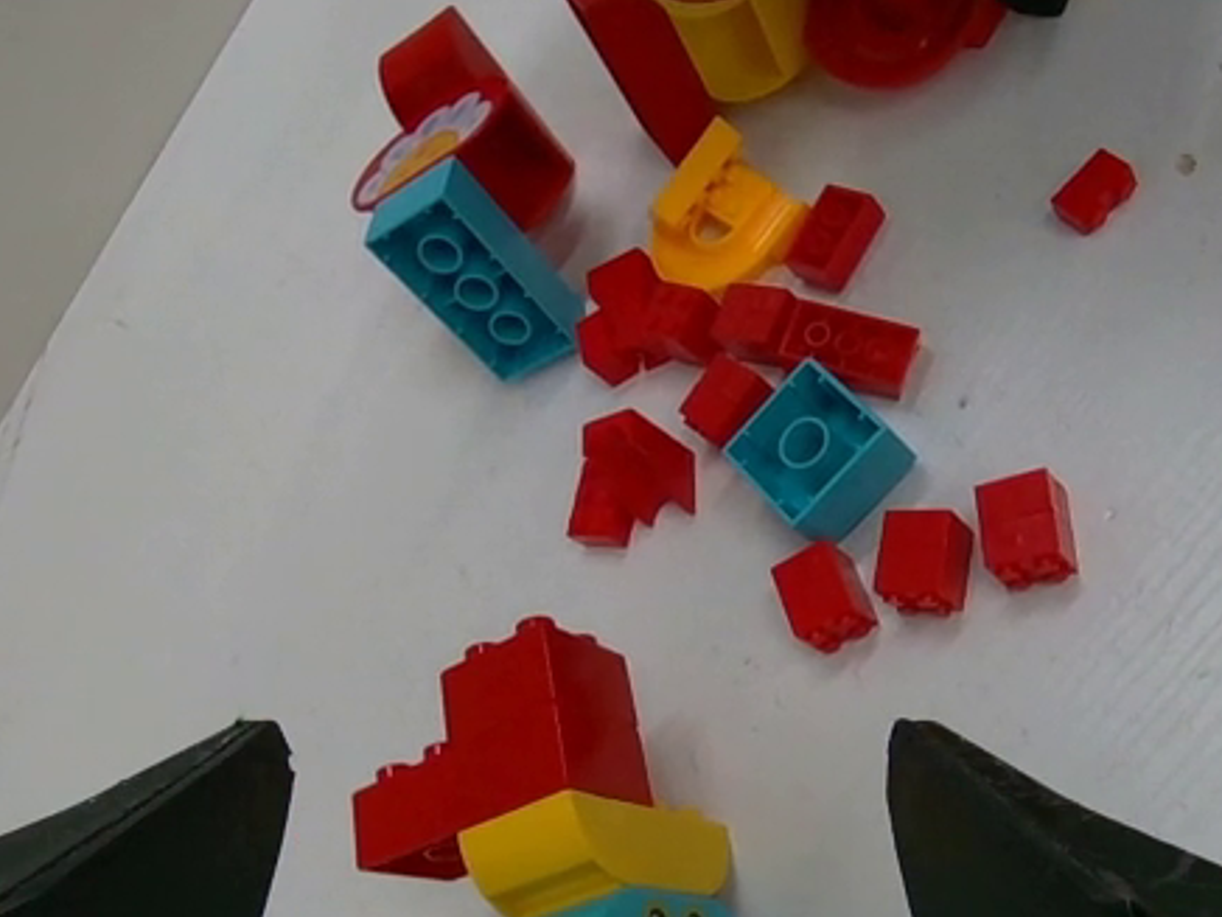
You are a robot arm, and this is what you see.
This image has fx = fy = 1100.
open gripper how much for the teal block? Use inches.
roughly 1.4 inches

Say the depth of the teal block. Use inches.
Roughly 10.5 inches from the viewpoint.

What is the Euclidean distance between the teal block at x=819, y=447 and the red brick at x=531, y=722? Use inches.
About 3.9 inches.

